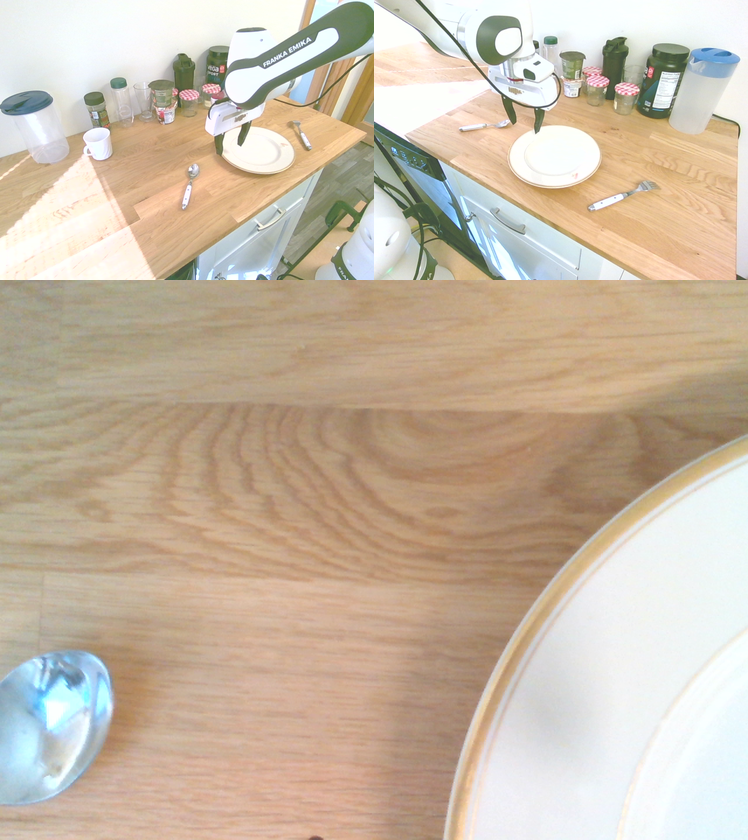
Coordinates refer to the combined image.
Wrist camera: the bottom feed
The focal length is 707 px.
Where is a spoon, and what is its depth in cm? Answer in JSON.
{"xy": [49, 723], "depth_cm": 18.3}
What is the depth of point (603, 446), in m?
0.199
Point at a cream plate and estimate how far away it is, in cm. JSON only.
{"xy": [608, 711], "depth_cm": 17.5}
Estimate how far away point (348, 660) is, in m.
0.196
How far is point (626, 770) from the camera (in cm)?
17.7
